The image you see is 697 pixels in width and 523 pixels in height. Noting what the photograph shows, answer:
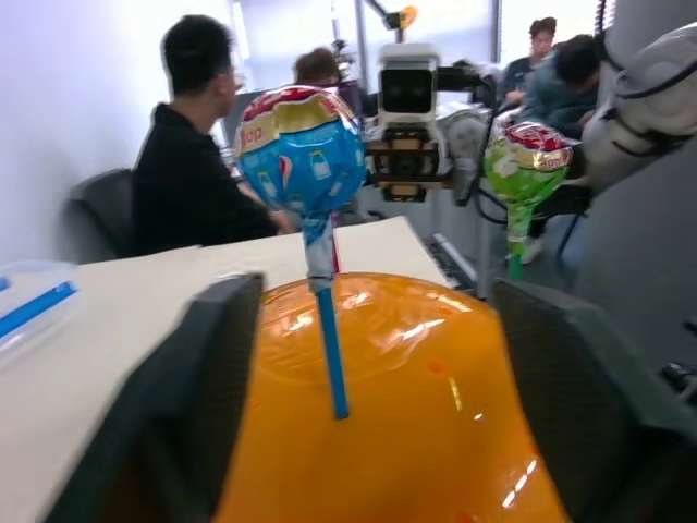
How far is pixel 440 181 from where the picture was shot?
0.382 m

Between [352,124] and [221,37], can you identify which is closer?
[352,124]

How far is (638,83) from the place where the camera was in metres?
0.352

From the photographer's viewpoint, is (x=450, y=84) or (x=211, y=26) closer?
(x=450, y=84)

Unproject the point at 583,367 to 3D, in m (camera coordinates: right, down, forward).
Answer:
(0.037, 0.016, 0.066)

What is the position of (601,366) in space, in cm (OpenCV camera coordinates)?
(3.8, 1.6, 6.3)

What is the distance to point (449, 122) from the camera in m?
0.373

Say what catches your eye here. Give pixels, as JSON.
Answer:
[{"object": "blue stick", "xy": [328, 349]}]

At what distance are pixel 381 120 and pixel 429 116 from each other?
1.55 inches

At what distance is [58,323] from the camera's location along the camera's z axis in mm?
636

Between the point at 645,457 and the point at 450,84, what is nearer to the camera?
the point at 645,457

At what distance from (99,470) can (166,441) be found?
11 mm

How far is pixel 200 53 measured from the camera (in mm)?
933

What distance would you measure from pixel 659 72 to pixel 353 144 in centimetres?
33.9

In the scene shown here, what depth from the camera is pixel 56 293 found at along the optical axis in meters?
0.685

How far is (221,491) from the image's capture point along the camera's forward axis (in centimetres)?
8.0

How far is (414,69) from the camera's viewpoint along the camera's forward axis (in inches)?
12.60

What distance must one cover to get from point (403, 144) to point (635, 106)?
20.1 cm
